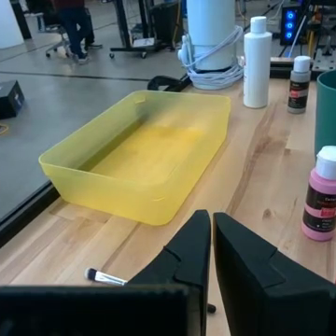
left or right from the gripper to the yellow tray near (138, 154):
Left
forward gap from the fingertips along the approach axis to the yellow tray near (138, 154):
37.9 cm
